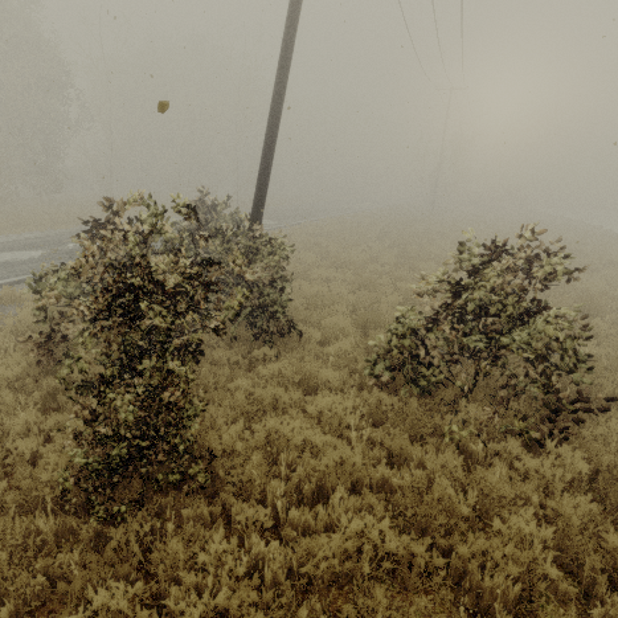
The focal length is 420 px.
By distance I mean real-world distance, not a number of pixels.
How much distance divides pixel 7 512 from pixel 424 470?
193 inches

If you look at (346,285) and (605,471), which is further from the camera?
(346,285)

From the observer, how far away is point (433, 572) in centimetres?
433

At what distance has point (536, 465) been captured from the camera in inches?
211

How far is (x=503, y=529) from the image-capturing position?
13.8 ft

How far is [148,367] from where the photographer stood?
3814mm

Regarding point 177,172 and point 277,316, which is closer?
point 277,316

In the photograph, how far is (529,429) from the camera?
21.2 ft

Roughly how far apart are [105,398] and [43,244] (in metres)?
15.4

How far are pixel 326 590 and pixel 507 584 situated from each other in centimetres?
158

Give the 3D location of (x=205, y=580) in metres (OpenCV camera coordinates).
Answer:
(-0.90, 2.33, 3.62)

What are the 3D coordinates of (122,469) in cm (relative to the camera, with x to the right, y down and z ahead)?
(-188, 160, 411)

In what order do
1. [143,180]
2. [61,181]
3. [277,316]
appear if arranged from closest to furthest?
[277,316] < [61,181] < [143,180]

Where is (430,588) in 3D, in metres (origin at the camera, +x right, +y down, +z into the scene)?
(1.08, 2.52, 3.98)

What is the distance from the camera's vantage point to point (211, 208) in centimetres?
1188

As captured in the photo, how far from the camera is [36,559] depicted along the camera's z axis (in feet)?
12.8

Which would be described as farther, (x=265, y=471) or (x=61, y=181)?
(x=61, y=181)

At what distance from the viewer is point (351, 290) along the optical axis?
1300cm

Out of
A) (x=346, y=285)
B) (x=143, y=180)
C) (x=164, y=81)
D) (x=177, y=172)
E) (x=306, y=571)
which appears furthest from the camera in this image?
(x=143, y=180)

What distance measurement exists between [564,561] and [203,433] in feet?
13.2

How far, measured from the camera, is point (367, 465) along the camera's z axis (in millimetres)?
5431
